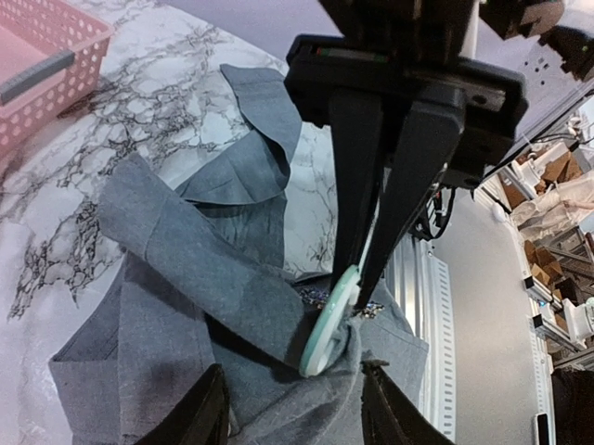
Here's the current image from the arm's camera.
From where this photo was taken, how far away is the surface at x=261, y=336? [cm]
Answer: 11.0 centimeters or so.
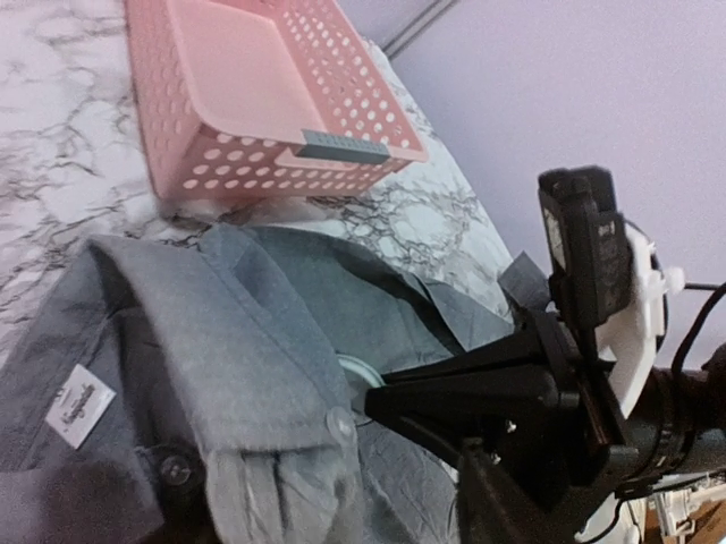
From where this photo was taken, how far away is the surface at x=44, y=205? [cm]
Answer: 16.3 centimeters or so.
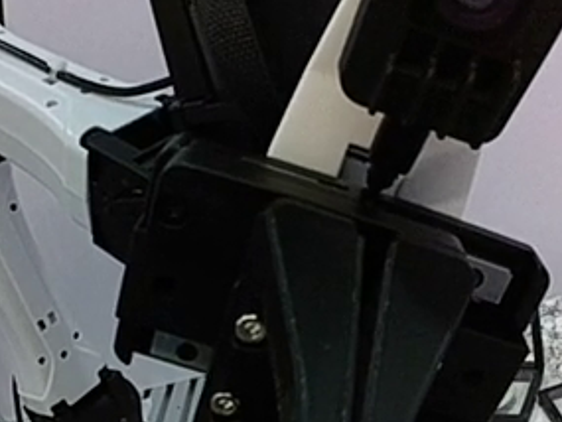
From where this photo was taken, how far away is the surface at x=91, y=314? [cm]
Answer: 73.6 centimeters or so.
